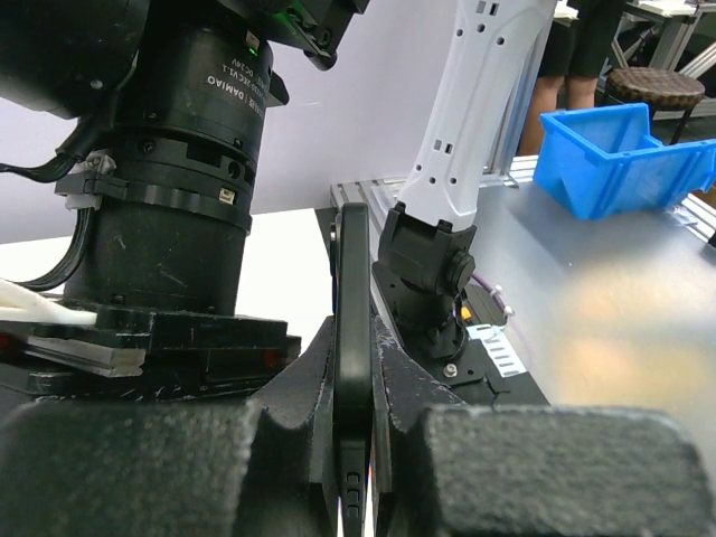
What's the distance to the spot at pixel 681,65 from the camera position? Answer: Its depth is about 94.9 in.
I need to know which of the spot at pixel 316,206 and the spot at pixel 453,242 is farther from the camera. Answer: The spot at pixel 316,206 is the farther one.
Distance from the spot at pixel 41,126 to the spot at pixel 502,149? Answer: Roughly 26.9 in in a straight line.
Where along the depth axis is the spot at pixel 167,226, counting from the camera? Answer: 5.3 in.
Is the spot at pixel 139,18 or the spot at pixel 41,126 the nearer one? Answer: Pretty sure it's the spot at pixel 139,18.
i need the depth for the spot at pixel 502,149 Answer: Approximately 29.5 in.
